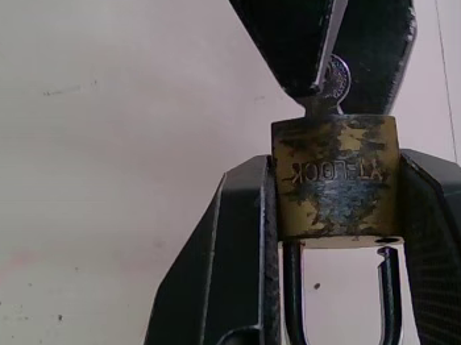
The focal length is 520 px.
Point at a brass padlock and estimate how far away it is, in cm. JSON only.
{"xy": [335, 183], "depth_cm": 9.2}
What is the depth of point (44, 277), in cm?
16.5
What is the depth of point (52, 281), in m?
0.166
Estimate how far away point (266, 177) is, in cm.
8.9
